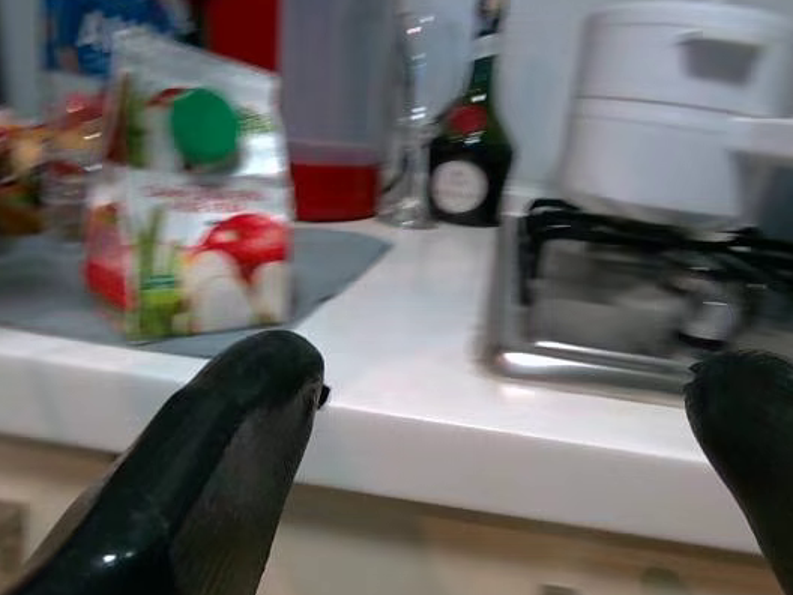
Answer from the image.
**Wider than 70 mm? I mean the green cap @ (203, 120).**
No

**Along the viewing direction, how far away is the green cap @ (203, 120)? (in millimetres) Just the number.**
254

